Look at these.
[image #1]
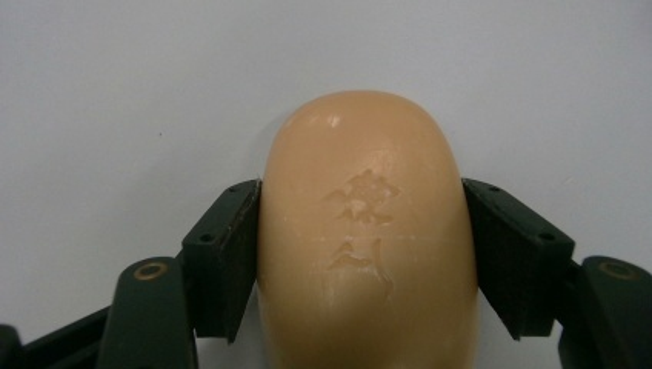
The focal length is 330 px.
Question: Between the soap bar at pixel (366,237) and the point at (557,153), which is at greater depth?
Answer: point at (557,153)

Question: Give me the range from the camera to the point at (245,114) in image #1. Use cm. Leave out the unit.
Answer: 12.1

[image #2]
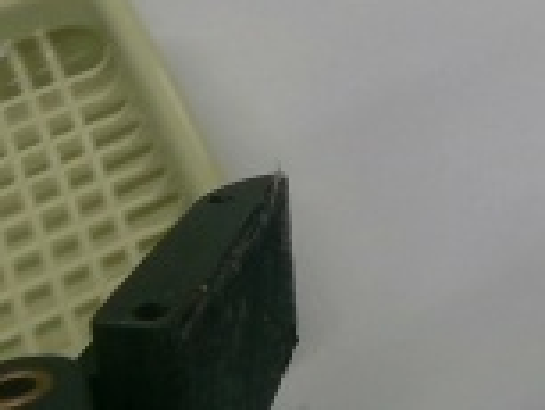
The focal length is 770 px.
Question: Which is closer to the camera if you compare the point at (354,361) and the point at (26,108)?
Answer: point at (354,361)

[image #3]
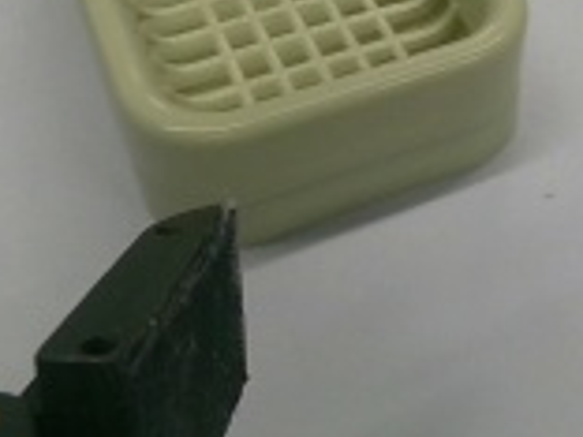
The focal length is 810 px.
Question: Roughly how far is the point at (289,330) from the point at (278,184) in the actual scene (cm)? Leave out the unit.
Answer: 2.8

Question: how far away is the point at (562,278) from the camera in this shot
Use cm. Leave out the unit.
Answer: 15.8

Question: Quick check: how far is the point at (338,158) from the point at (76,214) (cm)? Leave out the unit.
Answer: 5.8

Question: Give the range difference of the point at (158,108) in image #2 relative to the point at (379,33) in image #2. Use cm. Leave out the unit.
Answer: -4.5

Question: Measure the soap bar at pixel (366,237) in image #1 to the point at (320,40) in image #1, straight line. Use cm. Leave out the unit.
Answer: 8.9

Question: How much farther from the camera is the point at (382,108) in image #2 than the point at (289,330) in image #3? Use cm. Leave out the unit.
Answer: 6.5

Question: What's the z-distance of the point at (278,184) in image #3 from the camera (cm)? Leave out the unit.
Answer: 15.8

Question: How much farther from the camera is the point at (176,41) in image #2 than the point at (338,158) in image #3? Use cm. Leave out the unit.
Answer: 9.3

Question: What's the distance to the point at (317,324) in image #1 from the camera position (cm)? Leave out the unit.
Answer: 7.0

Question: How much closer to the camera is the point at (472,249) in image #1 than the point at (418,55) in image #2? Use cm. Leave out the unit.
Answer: 14.8

